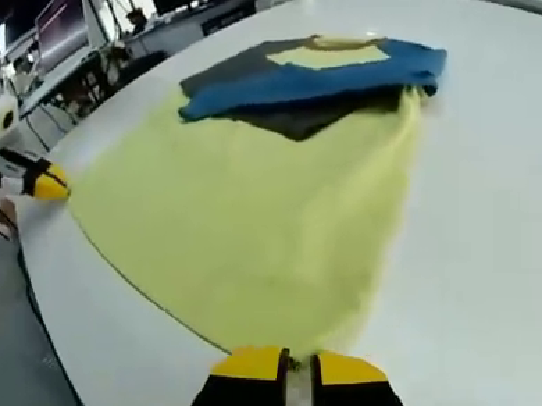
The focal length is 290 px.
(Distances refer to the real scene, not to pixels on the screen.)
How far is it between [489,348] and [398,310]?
5.0 cm

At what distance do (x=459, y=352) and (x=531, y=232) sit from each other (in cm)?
8.7

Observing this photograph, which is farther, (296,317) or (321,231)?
(321,231)

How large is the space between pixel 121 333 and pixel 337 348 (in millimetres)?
131

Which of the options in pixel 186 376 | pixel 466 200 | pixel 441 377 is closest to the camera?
pixel 441 377

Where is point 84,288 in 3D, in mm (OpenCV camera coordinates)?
(-150, 65, 192)

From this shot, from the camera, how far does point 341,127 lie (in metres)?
0.23

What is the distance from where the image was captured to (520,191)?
0.459 feet

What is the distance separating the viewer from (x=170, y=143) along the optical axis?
0.982 ft

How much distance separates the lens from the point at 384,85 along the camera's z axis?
0.22m

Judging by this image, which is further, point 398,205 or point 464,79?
point 464,79

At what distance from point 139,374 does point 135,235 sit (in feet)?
0.37

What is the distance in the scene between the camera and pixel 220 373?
83mm

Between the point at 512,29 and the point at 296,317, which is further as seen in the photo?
the point at 512,29

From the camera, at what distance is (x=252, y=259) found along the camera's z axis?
0.16 metres

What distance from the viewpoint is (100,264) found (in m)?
0.20

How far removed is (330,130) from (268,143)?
0.05 m

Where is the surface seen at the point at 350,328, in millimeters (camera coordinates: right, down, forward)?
(35, 57, 120)

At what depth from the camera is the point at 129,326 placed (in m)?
0.16

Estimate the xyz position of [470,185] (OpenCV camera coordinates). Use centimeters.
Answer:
(12.7, -1.2, 15.6)

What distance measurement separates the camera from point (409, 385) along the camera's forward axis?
9.6cm

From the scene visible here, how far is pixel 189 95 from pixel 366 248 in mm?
330

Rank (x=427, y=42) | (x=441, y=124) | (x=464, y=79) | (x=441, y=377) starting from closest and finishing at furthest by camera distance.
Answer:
(x=441, y=377), (x=441, y=124), (x=464, y=79), (x=427, y=42)
